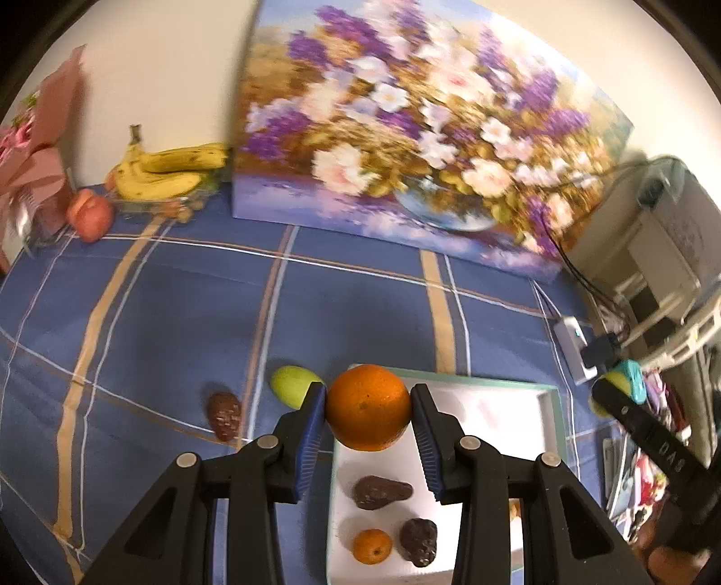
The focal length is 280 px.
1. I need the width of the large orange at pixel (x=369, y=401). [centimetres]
3.5 centimeters
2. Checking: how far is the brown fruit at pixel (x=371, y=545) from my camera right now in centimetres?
17.0 centimeters
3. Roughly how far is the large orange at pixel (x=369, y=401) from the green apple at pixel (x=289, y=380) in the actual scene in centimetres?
14.5 centimeters
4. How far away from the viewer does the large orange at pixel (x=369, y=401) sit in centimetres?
10.4 centimeters
